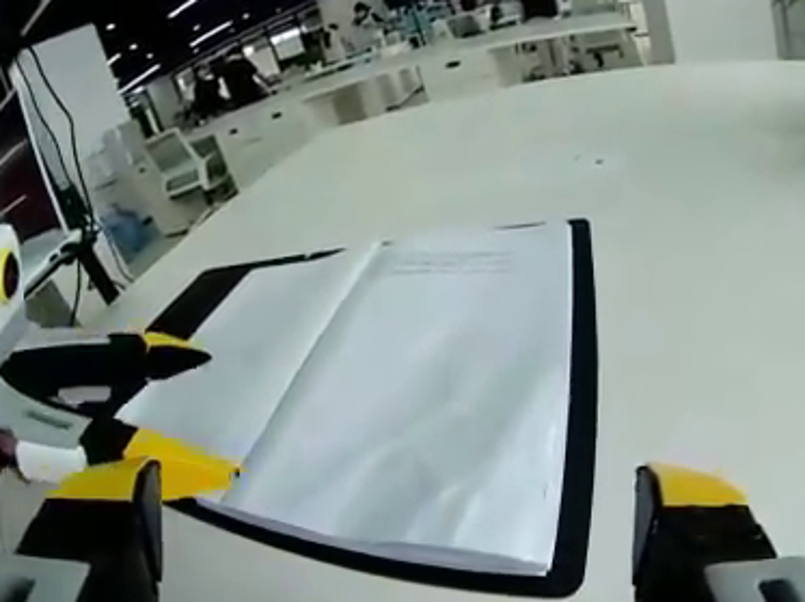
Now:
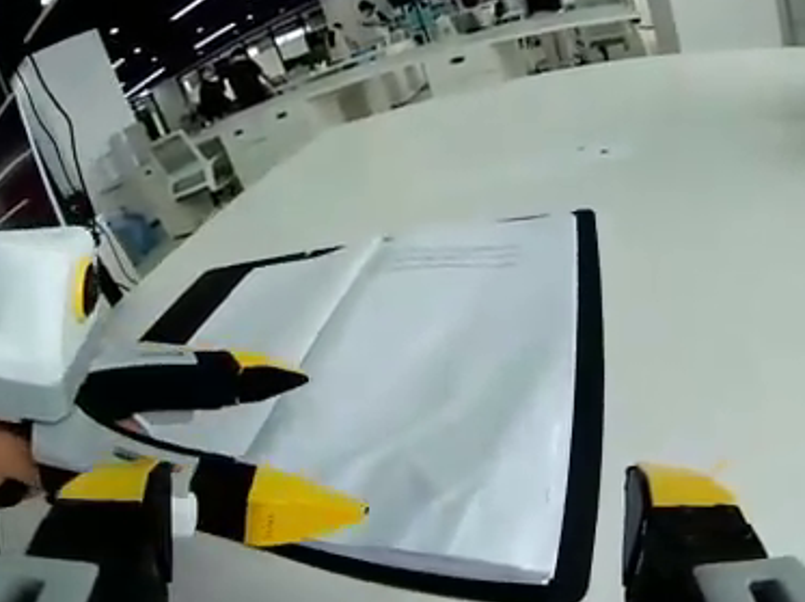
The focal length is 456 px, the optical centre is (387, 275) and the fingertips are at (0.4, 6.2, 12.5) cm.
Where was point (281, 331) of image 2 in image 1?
[281, 333]
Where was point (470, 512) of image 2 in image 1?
[472, 507]
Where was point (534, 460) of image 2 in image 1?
[531, 459]
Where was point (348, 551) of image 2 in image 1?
[351, 544]
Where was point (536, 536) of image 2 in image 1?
[534, 530]
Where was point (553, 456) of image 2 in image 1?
[549, 455]
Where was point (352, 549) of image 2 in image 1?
[356, 542]
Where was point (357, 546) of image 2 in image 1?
[360, 540]
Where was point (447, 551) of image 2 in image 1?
[450, 544]
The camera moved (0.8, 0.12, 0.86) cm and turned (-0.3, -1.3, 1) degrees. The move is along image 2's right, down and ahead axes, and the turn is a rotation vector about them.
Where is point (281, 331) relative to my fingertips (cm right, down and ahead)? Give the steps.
Same point in image 1: (281, 333)
Lens distortion: small
Without the rotation = (281, 333) rotated by (0.3, 1.3, -1) degrees = (293, 332)
Parallax in x = 293 - 281 = 12 px
Pixels from centre = 293 - 387 = -94 px
Depth = (focal length * move right - pixels from centre * move ahead) / parallax = (456 * 0.8 - (-94) * 0.86) / 12 = (364.8 - (-80.84)) / 12 = 445.64 / 12 = 37.1 cm
Right of the camera ~ -8.8 cm
Down from the camera ~ 4.7 cm
From the fingertips = (right, down, depth) - fingertips = (-8.8, 4.7, 37.1) - (0.4, 6.2, 12.5) = (-9.2, -1.5, 24.6) cm
If I closed now, would that point be between the fingertips? no
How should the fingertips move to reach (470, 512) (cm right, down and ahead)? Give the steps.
Same point in image 1: (472, 507)
Lens distortion: significant, but it mostly cancels in the depth
Without the rotation = (472, 507) rotated by (0.3, 1.3, -1) degrees = (487, 503)
Parallax in x = 487 - 470 = 17 px
Pixels from centre = 487 - 387 = 100 px
Depth = (focal length * move right - pixels from centre * move ahead) / parallax = (456 * 0.8 - 100 * 0.86) / 17 = (364.8 - 86) / 17 = 278.8 / 17 = 16.4 cm
Right of the camera ~ 3.4 cm
Down from the camera ~ 9.6 cm
From the fingertips = (right, down, depth) - fingertips = (3.4, 9.6, 16.4) - (0.4, 6.2, 12.5) = (3.0, 3.4, 3.9) cm
If I closed now, would that point be between the fingertips? no
